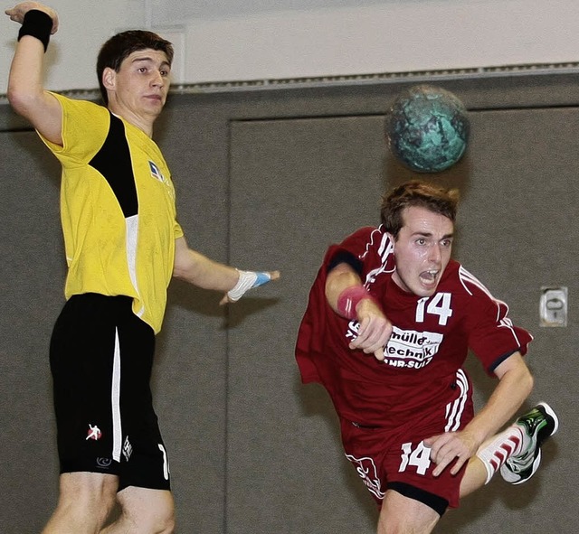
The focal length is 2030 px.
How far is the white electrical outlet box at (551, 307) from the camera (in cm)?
1024.2
